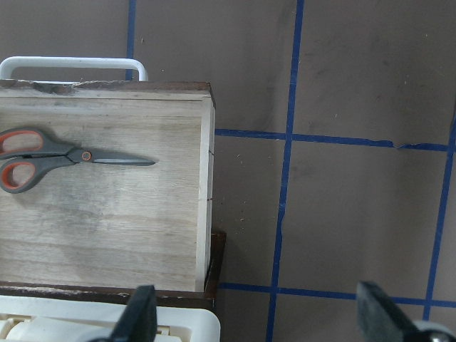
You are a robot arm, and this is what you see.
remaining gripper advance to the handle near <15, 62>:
0.225 meters
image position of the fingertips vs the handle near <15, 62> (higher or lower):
Lower
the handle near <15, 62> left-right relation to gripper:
Left
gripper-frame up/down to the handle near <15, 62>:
0.159 meters up
